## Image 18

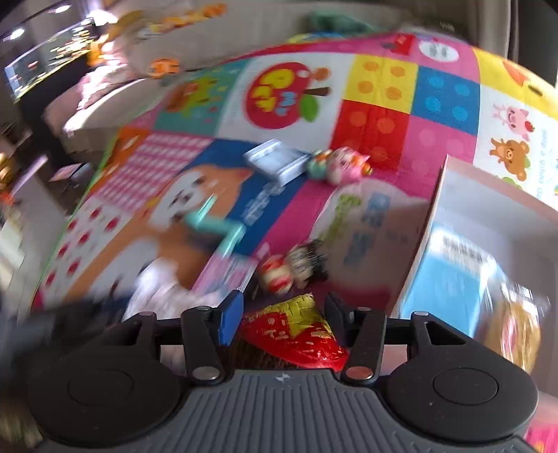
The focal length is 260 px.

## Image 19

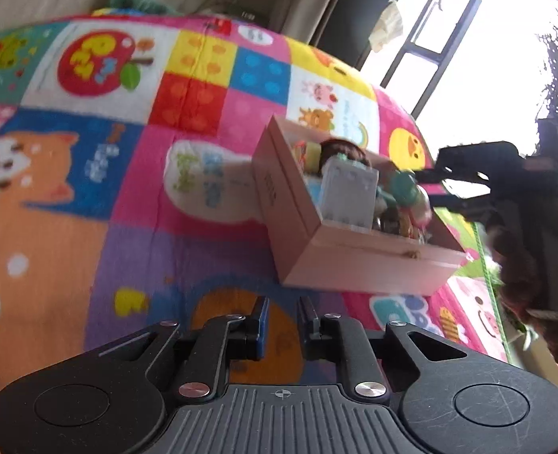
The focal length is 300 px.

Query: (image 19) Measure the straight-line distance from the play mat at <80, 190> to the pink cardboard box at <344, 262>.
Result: 235 mm
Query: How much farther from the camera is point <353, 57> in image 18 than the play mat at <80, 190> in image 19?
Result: 109 mm
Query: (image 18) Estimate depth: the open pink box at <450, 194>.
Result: 237 mm
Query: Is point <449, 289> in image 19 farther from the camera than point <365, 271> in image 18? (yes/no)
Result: yes
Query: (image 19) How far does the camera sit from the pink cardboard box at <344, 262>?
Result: 235 mm
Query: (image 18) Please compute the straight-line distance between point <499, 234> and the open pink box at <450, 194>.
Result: 79 mm
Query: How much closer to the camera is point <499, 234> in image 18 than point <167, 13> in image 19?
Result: 473 mm
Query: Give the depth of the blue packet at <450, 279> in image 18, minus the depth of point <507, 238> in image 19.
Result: -36 mm
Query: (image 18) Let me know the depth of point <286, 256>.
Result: 220 mm
